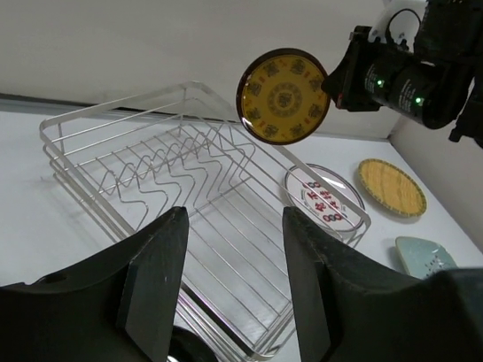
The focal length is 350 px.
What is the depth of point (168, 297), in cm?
11.6
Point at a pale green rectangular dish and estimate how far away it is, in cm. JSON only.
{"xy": [426, 254], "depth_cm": 65.8}
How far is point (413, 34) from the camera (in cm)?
38.6
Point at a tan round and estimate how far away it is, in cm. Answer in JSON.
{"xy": [391, 186], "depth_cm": 81.9}
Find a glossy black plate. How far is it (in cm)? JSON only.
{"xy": [183, 360], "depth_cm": 38.5}
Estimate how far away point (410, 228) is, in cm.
74.3
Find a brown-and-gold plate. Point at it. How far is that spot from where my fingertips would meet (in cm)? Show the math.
Where the fingertips would meet: pixel (233, 212), depth ≈ 14.9 cm
Brown-and-gold plate: pixel (283, 96), depth ≈ 53.4 cm
Forward = object depth - fingertip depth = 53.4 - 14.9 = 38.5 cm
Right of the fingertips ≈ 6.1 cm
Down from the fingertips ≈ -13.6 cm
Distance = sqrt(forward^2 + right^2 + down^2) = sqrt(38.5^2 + 6.1^2 + (-13.6)^2) = 41.3 cm
